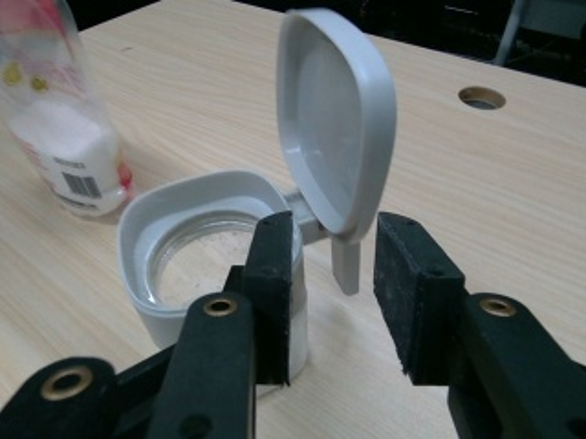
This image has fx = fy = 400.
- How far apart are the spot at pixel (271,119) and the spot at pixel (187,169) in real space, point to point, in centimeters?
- About 10.6 centimeters, straight-line.
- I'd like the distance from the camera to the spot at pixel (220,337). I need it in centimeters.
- The camera is 6.5 centimeters from the spot at pixel (220,337).
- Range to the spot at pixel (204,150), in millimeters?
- 375 millimeters from the camera.
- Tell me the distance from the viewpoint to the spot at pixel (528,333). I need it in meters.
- Close to 0.062 meters.
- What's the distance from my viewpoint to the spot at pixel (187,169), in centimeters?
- 35.8 centimeters or so.
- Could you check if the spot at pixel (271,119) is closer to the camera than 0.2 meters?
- no
